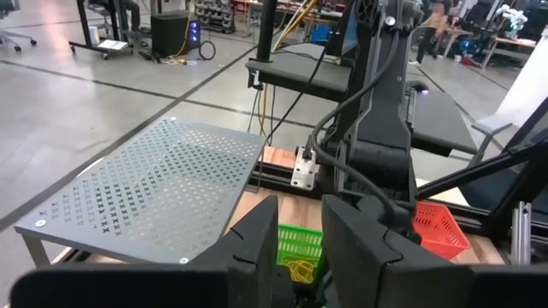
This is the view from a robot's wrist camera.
Q: What's the depth to the spot at pixel (309, 189)?
A: The spot at pixel (309, 189) appears at a camera distance of 609 mm.
Q: What's the depth to the spot at pixel (382, 275)?
A: The spot at pixel (382, 275) appears at a camera distance of 61 mm.
Q: What's the depth to the spot at pixel (364, 206)?
A: The spot at pixel (364, 206) appears at a camera distance of 236 mm.
